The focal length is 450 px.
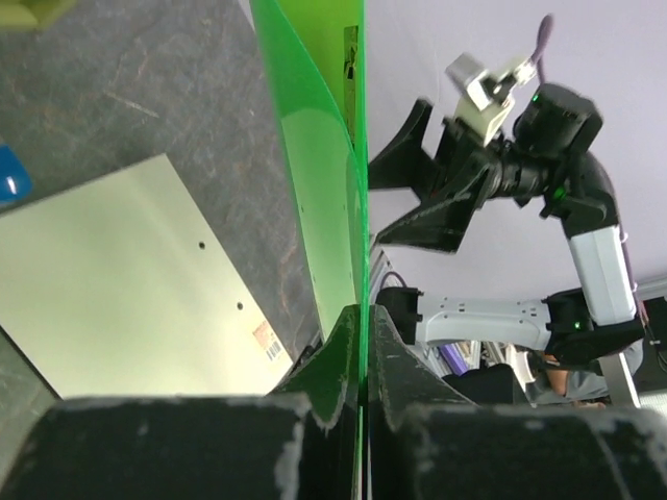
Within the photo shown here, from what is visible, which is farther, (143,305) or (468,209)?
(143,305)

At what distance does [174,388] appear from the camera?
46.9 centimetres

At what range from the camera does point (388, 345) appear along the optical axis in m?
0.100

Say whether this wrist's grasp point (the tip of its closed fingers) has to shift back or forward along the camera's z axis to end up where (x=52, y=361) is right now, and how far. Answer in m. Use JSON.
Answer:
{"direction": "forward", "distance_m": 0.238}

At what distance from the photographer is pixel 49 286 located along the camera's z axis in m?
0.403

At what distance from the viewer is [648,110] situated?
70.1cm

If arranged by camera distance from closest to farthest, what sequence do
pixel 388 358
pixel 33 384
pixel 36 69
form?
pixel 388 358 → pixel 33 384 → pixel 36 69

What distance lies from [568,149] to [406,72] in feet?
1.498

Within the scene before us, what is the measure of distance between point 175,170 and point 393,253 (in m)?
0.555

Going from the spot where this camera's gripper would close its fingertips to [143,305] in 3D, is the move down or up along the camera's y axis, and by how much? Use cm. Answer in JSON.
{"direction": "down", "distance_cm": 3.7}

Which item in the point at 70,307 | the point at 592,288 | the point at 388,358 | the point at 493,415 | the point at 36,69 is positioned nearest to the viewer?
the point at 493,415

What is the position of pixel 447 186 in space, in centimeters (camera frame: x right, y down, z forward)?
(10.4, -5.7, 40.0)

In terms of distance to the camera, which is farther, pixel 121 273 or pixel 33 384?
pixel 121 273

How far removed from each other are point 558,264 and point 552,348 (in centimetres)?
34.3

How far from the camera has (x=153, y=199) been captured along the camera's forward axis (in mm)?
508

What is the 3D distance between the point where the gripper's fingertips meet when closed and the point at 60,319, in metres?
0.354

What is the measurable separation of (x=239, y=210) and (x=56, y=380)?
32.0 cm

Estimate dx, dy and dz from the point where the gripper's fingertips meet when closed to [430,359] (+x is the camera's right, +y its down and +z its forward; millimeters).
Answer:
(220, 240, 895)

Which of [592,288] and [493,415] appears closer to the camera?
[493,415]

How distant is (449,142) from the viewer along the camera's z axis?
17.61 inches

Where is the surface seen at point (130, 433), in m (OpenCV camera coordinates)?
(-0.014, 0.013, 0.033)

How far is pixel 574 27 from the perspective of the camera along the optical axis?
68.5 cm

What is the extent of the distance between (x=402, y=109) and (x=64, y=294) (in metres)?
0.649

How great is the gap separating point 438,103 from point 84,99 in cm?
57.4

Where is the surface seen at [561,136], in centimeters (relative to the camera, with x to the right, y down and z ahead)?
(22.2, -11.0, 41.9)

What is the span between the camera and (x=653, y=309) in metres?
0.967

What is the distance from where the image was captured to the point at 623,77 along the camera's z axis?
0.692m
